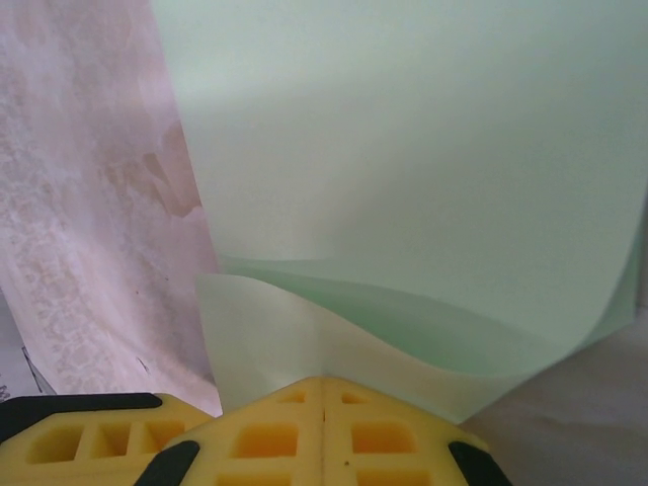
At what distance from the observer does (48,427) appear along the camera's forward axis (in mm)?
94

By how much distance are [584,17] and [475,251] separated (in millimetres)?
33

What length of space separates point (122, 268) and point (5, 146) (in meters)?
0.142

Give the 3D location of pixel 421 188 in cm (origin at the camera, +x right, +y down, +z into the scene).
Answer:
(1.6, -1.0, 6.6)

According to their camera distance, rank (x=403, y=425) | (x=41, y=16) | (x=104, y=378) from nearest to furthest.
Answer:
(x=403, y=425) < (x=41, y=16) < (x=104, y=378)

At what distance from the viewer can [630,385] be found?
0.054 metres

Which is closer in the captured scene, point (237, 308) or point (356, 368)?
point (356, 368)

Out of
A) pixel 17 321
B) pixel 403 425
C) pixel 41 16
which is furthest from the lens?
pixel 17 321

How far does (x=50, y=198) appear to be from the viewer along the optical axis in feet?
0.698

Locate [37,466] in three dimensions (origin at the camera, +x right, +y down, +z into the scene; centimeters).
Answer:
(-6.2, 4.7, 8.5)

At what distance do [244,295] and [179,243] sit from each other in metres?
0.034

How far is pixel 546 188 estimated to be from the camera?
0.175ft

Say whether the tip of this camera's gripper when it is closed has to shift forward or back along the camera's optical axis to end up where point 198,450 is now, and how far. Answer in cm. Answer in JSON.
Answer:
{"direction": "back", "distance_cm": 3.2}

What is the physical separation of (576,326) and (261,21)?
0.076m

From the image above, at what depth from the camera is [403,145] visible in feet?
0.216

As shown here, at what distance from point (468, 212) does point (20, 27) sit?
193 millimetres

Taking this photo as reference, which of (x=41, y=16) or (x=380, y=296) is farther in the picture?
(x=41, y=16)

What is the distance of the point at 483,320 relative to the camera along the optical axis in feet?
0.218

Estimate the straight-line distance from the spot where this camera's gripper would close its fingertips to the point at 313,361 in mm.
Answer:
9

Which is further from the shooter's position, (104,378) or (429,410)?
(104,378)

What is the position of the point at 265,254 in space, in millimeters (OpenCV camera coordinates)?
(-15, 2, 99)

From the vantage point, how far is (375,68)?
2.53 inches

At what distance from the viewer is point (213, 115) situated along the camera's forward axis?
0.096 m

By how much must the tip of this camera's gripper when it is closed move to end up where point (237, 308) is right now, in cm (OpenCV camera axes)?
(-2.6, -1.8, 2.2)

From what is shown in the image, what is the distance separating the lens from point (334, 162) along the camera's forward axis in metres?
0.077

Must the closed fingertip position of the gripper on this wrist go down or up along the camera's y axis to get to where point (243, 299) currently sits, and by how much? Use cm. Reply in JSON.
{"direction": "up", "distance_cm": 2.1}
